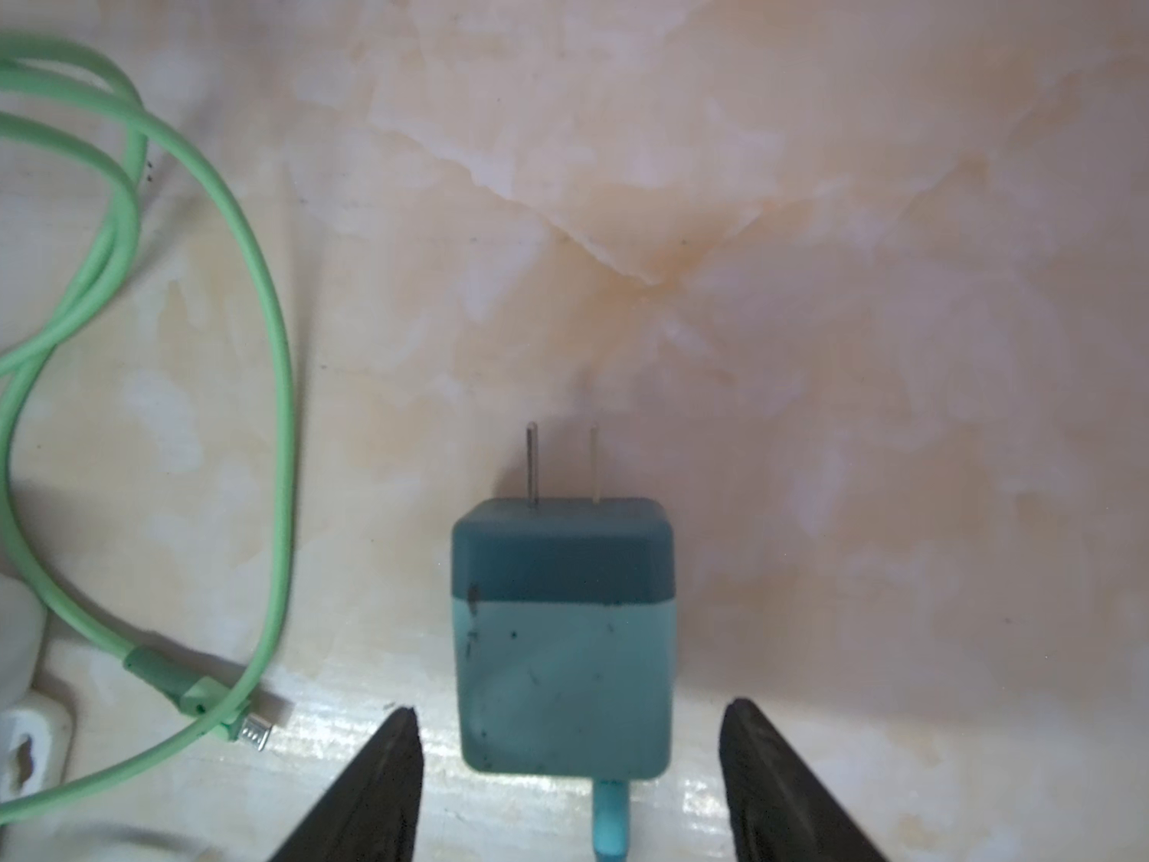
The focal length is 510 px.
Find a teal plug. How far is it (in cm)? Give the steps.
Pixel: (563, 566)
Edge pixels: (455, 645), (674, 645)
Apparent size = 674 − 455 = 219 px
Real size ≈ 4.1 cm
Depth = focal length × real size ÷ apparent size = 510 × 4.1 ÷ 219 = 9.5 cm
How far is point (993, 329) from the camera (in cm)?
11.0
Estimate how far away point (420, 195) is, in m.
0.118
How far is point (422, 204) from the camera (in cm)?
11.8
